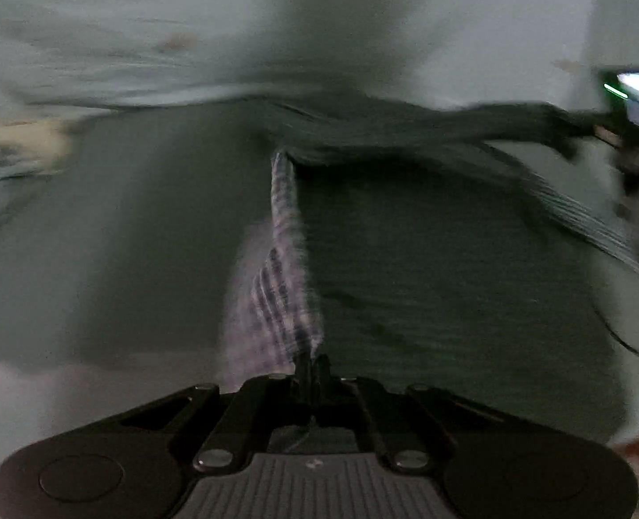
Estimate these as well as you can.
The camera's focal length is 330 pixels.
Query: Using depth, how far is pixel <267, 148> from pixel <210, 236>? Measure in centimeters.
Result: 21.2 cm
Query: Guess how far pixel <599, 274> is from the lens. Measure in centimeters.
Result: 36.7 cm
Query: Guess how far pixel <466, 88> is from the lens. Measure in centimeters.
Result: 60.7 cm
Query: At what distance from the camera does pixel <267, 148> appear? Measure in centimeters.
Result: 51.0 cm
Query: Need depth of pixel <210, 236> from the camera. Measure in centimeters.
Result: 36.8 cm
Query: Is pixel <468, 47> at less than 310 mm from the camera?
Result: no
